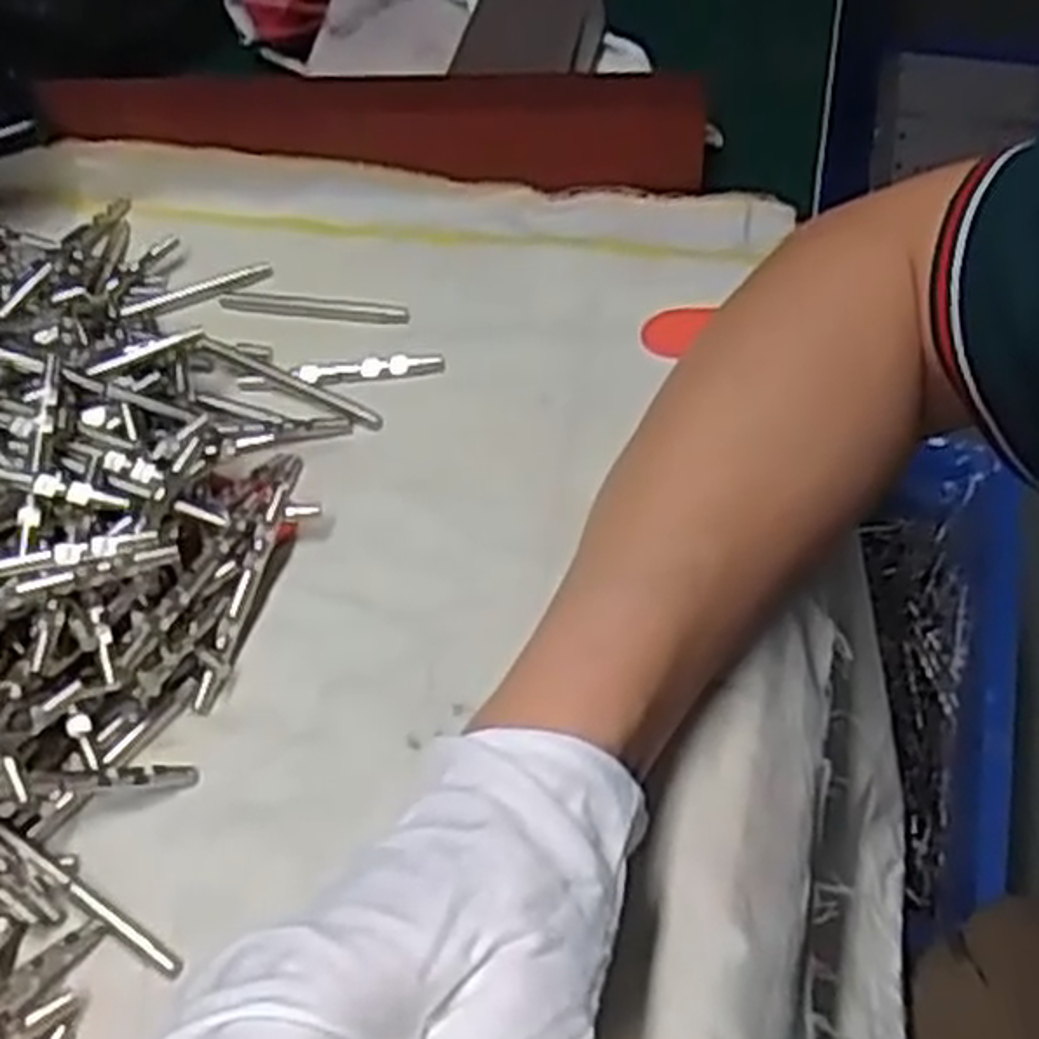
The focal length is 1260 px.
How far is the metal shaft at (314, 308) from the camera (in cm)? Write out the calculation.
Edge pixels: (218, 300), (411, 316)
Actual size ~ 6.8 cm
Size in pixels = sqrt((411 - 218)**2 + (316 - 300)**2) = 194 px
Depth = focal length * actual size / size in pixels = 1260 * 6.8 / 194 = 44.2 cm
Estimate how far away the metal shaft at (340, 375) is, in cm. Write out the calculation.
Edge pixels: (236, 383), (445, 362)
Actual size ~ 7.1 cm
Size in pixels = sqrt((445 - 236)**2 + (383 - 362)**2) = 210 px
Depth = focal length * actual size / size in pixels = 1260 * 7.1 / 210 = 42.6 cm
